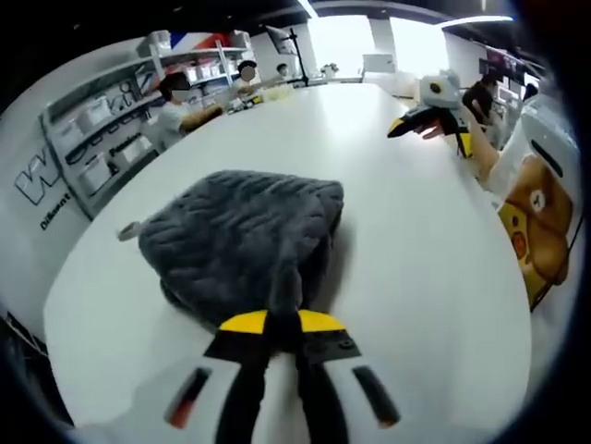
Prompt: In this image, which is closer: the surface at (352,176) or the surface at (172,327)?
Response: The surface at (172,327)

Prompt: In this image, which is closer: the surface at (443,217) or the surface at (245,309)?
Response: The surface at (245,309)

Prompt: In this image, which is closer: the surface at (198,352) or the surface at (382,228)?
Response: The surface at (198,352)

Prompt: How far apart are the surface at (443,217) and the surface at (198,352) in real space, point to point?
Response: 0.339 m

